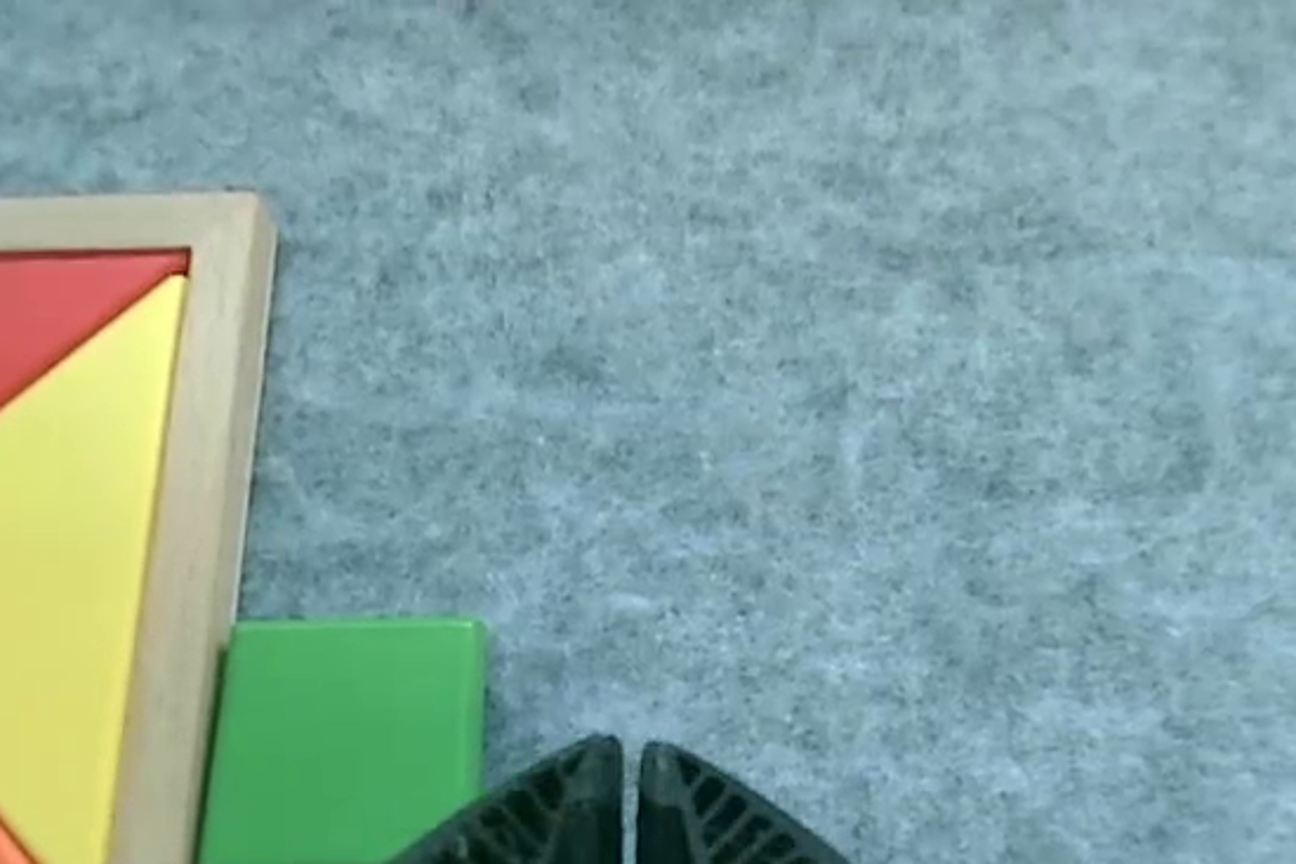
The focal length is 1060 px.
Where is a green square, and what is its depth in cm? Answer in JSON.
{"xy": [345, 742], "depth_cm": 14.4}
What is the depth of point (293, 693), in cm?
14.6
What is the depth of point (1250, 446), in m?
0.166
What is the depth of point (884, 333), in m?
0.173
